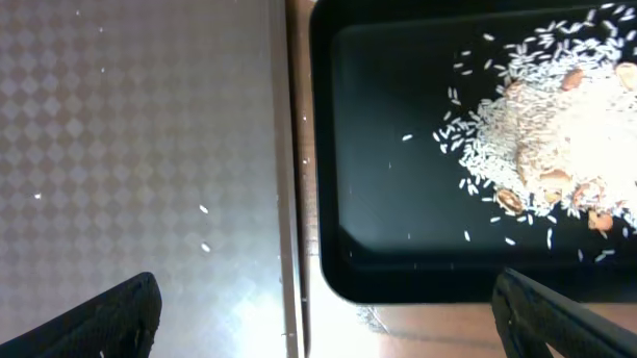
> Camera distance of the black tray at pixel [385, 148]?
1. 23cm 2. 45cm 3. 12cm
1
> How far is the surface at [525, 215] from me, looking through this camera?
1. 33cm 2. 22cm 3. 71cm 4. 48cm
2
> How far apart are the surface at [125, 104] and the black tray at pixel [385, 148] in real space, point to point?
1. 19cm 2. 83cm 3. 40cm
1
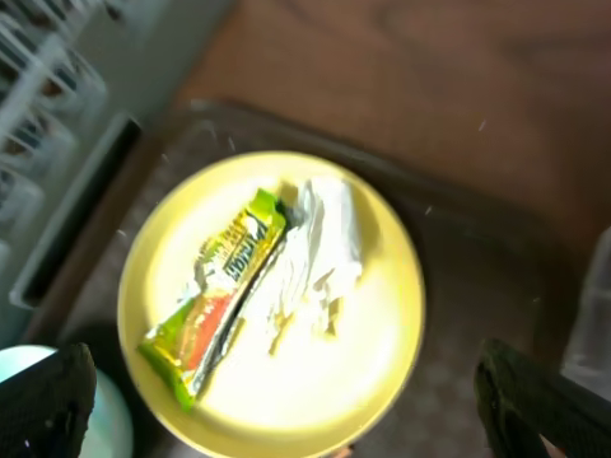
> Camera distance of the green-and-orange snack wrapper at pixel [217, 286]?
1. 13cm 2. 25cm 3. 90cm 4. 48cm
2
> How far is the surface at [139, 154] from me, looking through this camera?
1. 20cm 2. 30cm
2
> How far apart are the round yellow plate at pixel [293, 381] and the crumpled white tissue at pixel [317, 255] in real space, point to point?
1. 14cm 2. 8cm 3. 4cm
2
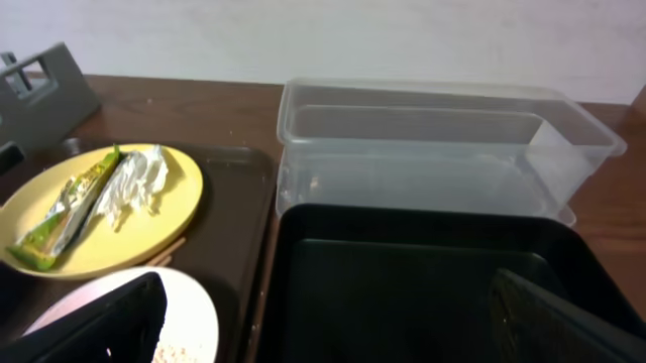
> Camera distance of the plate at pixel [182, 192]?
1. 95cm 2. 59cm 3. 36cm
3
> How far is the surface at [524, 33] from me, looking through this camera?
1. 89cm 2. 150cm 3. 31cm 4. 53cm
4
> How far apart are the surface at [165, 129] and the surface at [164, 244] in real space, point to point?
1. 12cm 2. 23cm 3. 6cm
2
